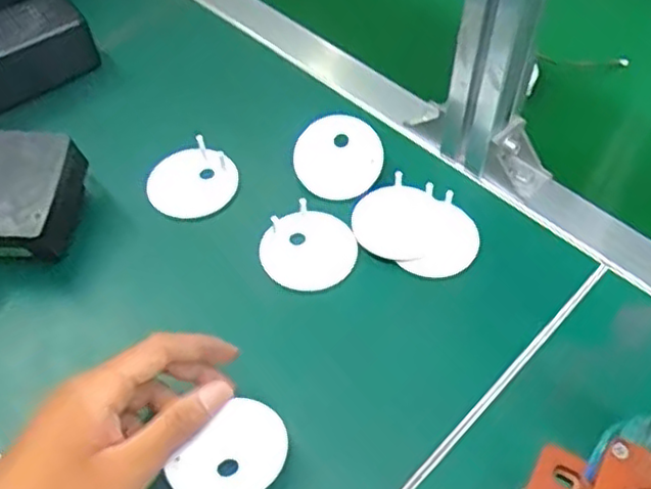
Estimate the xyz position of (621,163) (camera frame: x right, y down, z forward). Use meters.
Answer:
(0.419, -0.115, 0.976)

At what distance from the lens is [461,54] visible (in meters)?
0.449

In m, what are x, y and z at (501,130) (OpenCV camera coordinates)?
(0.120, -0.078, 0.477)

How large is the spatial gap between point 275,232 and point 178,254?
73mm

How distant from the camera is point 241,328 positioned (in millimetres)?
475

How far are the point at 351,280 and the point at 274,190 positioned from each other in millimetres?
91

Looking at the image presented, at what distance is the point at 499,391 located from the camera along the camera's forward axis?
41.2 centimetres

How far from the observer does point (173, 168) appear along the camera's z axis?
1.644ft

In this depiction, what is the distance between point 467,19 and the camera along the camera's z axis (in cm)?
42.8

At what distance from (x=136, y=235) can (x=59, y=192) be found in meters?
0.057

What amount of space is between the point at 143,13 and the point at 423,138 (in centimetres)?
25.8

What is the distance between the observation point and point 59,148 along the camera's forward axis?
0.447 m

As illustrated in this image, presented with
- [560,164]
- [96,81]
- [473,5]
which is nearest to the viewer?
[473,5]

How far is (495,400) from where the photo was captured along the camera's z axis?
0.409 m

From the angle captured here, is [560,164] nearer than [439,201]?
No

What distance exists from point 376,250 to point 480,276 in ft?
0.234

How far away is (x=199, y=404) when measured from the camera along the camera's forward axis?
351mm

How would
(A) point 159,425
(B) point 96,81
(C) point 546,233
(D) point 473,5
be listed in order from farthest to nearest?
(B) point 96,81 → (C) point 546,233 → (D) point 473,5 → (A) point 159,425

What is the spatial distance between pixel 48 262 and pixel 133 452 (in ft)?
0.561

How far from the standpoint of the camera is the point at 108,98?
1.890 feet

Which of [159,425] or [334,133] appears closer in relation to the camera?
[159,425]

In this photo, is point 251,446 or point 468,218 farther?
point 468,218

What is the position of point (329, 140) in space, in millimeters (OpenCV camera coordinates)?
(3, -73, 499)
